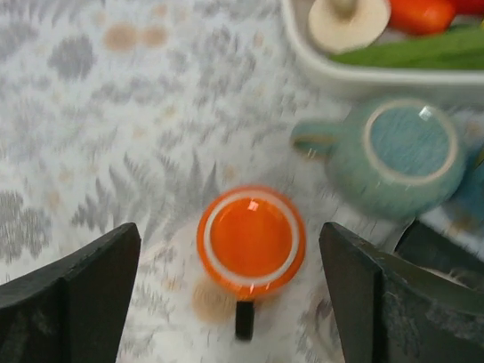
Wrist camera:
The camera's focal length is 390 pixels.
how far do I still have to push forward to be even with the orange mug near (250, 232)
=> approximately 7.1 cm
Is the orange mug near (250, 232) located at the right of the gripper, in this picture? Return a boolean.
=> true
